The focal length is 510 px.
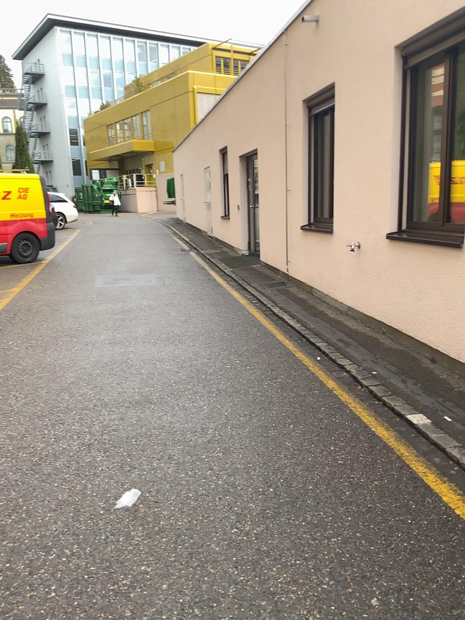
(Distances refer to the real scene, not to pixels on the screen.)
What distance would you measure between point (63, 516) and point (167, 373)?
1900 millimetres

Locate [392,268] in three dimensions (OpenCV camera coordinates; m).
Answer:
(1.53, -0.33, 4.88)

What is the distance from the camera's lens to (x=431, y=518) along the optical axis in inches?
97.7

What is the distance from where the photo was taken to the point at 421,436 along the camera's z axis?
3250 mm

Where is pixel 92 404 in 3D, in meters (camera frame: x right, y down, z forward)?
(-1.02, 0.74, 3.75)

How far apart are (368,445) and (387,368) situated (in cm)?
133

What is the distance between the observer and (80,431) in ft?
11.0

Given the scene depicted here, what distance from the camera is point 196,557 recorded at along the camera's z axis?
221 centimetres

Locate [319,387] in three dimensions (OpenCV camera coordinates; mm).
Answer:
(700, 669, 4082)

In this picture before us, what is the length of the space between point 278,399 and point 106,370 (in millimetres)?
1501

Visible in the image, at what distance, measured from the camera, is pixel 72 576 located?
2.11 meters

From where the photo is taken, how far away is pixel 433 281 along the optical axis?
4.39 metres

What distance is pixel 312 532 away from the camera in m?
2.38

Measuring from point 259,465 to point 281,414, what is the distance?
71 centimetres

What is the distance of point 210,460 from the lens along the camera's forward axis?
300 centimetres

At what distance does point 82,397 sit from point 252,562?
2.10m

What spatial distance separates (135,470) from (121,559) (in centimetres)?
72

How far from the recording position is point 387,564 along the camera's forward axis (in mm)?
2182
